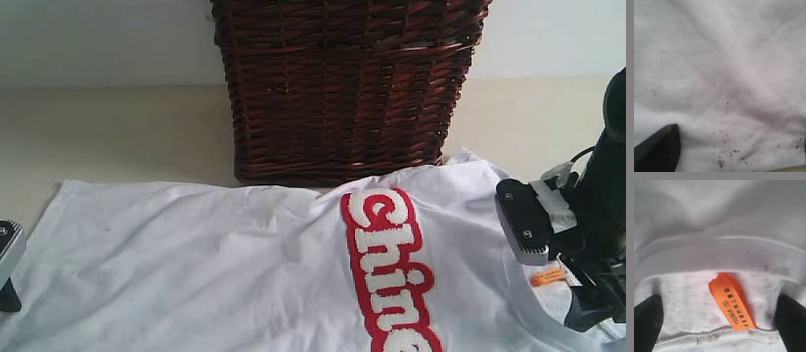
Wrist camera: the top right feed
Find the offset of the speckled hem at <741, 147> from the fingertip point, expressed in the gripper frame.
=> Along the gripper's own axes, the speckled hem at <741, 147> is offset from the fingertips by 1 millimeter to the left, 7 millimeters down and 1 millimeter back.
